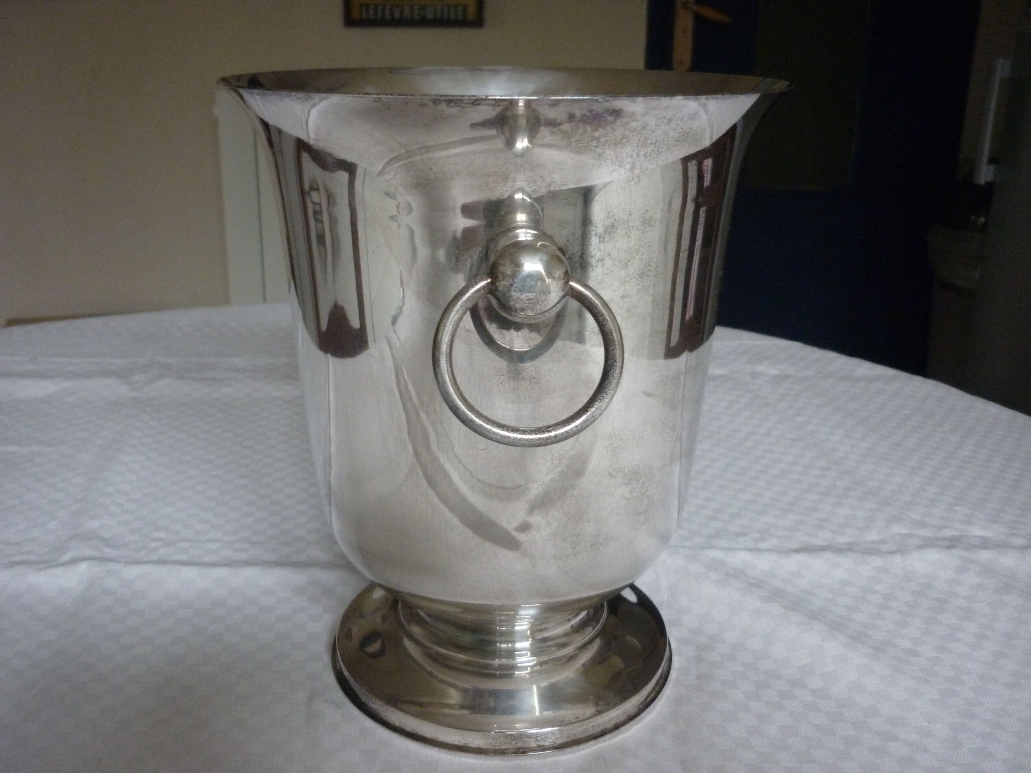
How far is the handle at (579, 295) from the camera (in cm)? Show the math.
Opposite edges: (432, 361), (623, 361)
Actual size ~ 5.4 cm
Apparent size = 623 - 432 = 191 px
Focal length ~ 980 px
Depth = focal length * actual size / apparent size = 980 * 5.4 / 191 = 27.7 cm
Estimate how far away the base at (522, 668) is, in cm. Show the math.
Opposite edges: (333, 668), (669, 670)
Actual size ~ 14.1 cm
Apparent size = sqrt((669 - 333)**2 + (670 - 668)**2) = 336 px
Depth = focal length * actual size / apparent size = 980 * 14.1 / 336 = 41.1 cm
